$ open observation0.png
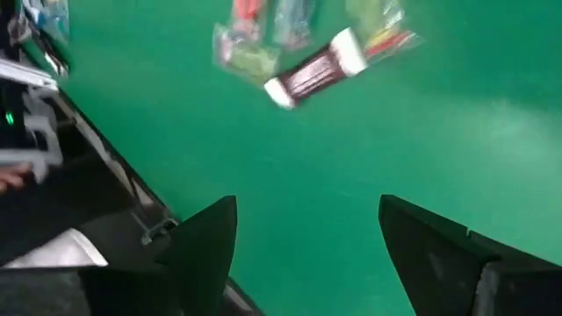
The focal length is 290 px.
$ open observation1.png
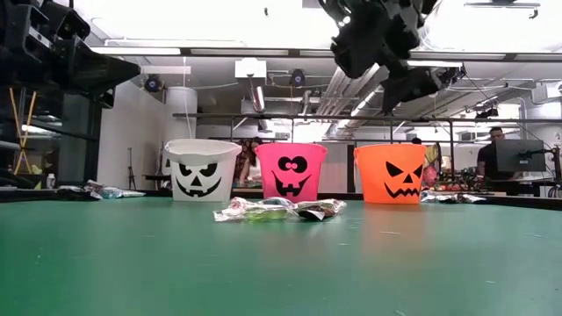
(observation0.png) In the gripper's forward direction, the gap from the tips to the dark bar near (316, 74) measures 5.9 inches.
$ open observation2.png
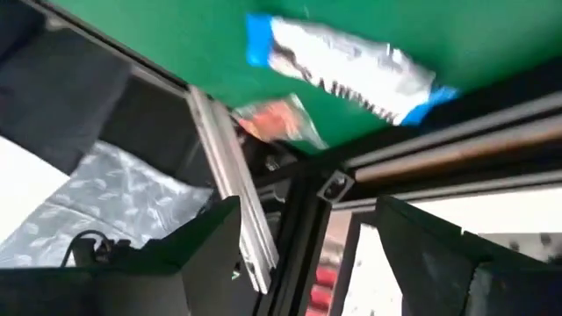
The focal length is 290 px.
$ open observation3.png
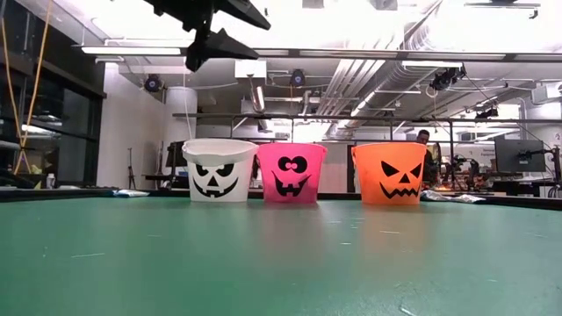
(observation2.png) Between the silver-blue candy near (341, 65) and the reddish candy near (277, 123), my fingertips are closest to the silver-blue candy.
